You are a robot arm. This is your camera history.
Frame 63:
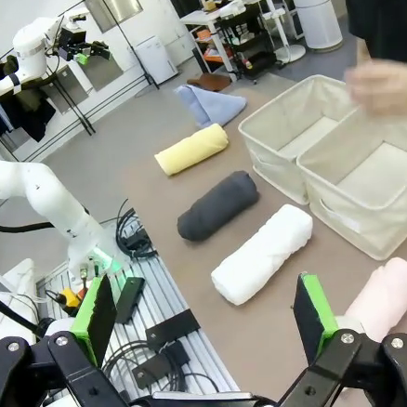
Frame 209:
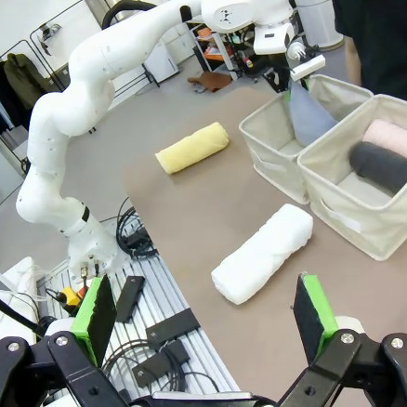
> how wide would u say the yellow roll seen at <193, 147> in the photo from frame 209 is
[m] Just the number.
0.083
